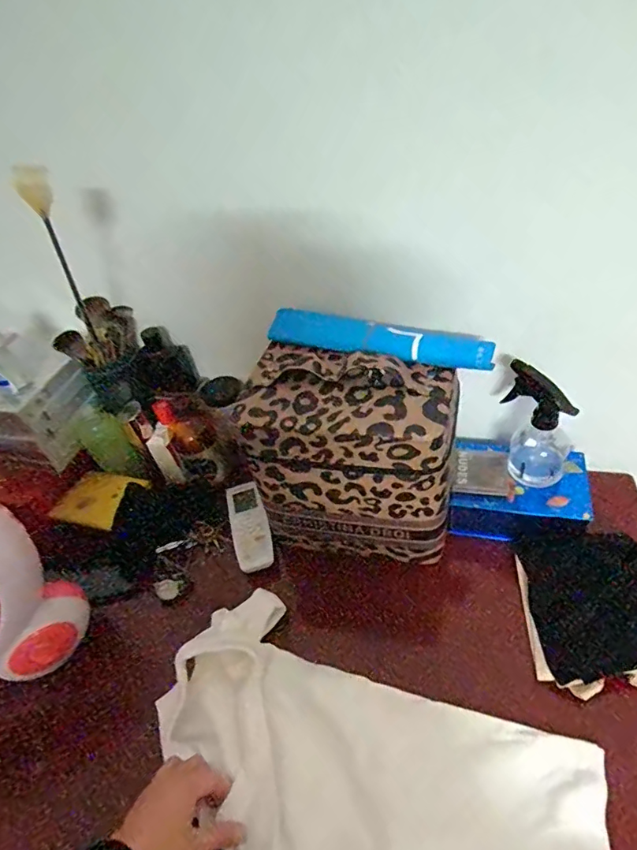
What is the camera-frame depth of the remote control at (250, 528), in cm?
70.9
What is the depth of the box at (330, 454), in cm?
61.7
